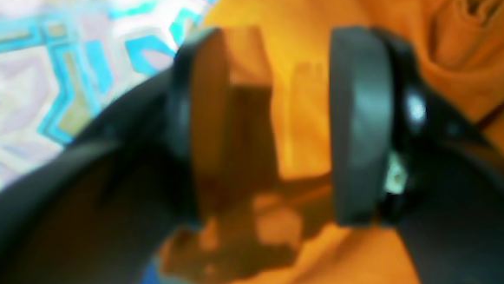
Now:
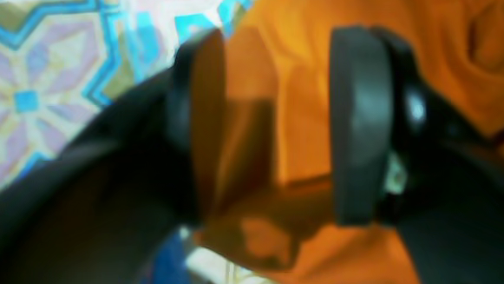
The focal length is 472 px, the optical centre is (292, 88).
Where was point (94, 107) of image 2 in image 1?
[51, 141]
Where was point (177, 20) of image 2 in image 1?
[128, 45]
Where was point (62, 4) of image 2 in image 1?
[5, 42]
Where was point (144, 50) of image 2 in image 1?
[98, 79]
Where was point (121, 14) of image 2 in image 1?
[69, 45]
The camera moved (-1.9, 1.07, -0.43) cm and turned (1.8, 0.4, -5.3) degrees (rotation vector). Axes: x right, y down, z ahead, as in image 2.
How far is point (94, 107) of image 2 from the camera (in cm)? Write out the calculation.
Same point in image 1: (51, 141)
Lens distortion: small
Without the rotation = (51, 141) rotated by (-1.8, -0.4, 5.3) degrees = (41, 133)
Shift in x = 41 - 94 = -53 px
Pixels from centre = 41 - 292 = -251 px
Depth = (focal length × move right - pixels from centre × move ahead) / shift = (472 × (-1.9) - (-251) × (-0.43)) / (-53) = (-896.8 - 107.93) / (-53) = -1004.73 / (-53) = 19.0 cm
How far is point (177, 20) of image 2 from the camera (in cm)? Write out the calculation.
Same point in image 1: (128, 45)
Lens distortion: small
Without the rotation = (128, 45) rotated by (-1.8, -0.4, 5.3) degrees = (129, 45)
Shift in x = 129 - 177 = -48 px
Pixels from centre = 129 - 292 = -163 px
Depth = (focal length × move right - pixels from centre × move ahead) / shift = (472 × (-1.9) - (-163) × (-0.43)) / (-48) = (-896.8 - 70.09) / (-48) = -966.89 / (-48) = 20.1 cm
